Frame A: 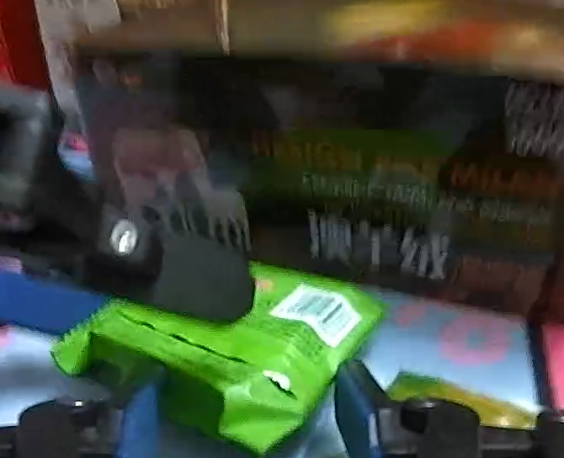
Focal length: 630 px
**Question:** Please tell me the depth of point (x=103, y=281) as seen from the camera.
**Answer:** Roughly 114 millimeters

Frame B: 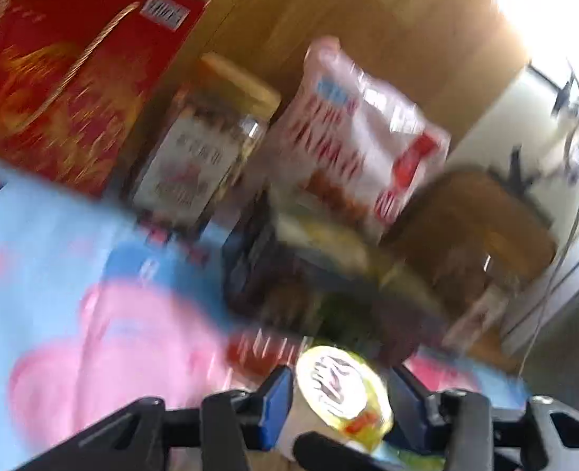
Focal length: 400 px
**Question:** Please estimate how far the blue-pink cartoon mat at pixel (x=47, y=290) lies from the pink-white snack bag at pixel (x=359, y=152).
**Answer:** Roughly 339 millimeters

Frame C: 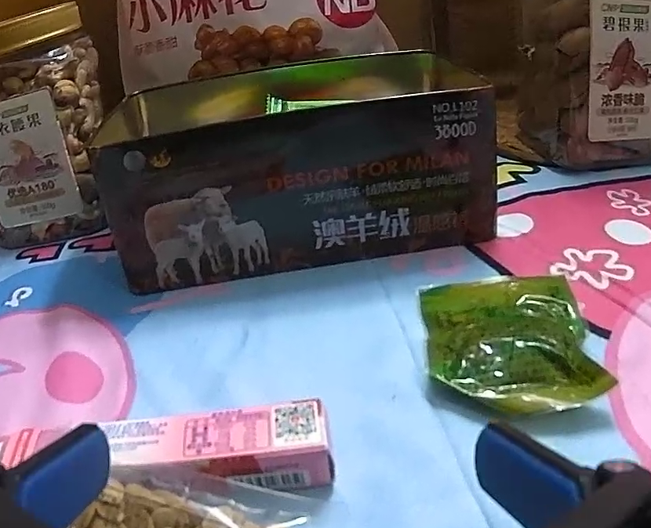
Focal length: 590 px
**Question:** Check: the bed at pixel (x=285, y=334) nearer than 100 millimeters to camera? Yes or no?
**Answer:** No

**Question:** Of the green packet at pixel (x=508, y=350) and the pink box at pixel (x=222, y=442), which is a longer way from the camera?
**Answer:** The green packet

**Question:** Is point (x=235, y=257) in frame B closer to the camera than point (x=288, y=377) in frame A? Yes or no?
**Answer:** No

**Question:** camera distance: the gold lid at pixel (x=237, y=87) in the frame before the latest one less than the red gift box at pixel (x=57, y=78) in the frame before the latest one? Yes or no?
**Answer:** No

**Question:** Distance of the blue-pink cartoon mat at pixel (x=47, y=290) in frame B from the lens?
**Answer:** Roughly 219 millimeters

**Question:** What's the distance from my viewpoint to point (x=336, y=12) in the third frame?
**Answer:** Roughly 384 millimeters

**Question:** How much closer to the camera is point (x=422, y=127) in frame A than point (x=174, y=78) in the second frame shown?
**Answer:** 221 millimeters

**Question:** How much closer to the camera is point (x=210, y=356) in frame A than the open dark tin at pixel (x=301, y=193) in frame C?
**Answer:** 145 millimeters

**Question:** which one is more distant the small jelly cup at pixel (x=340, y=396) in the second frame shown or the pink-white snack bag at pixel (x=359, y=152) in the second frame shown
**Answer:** The pink-white snack bag

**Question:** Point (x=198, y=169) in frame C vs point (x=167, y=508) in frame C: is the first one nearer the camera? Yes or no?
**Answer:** No

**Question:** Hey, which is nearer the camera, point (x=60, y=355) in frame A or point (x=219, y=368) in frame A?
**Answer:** Point (x=219, y=368) in frame A

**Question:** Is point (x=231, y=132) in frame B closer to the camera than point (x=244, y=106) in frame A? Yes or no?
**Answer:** No

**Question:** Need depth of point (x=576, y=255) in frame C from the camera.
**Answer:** Roughly 292 millimeters

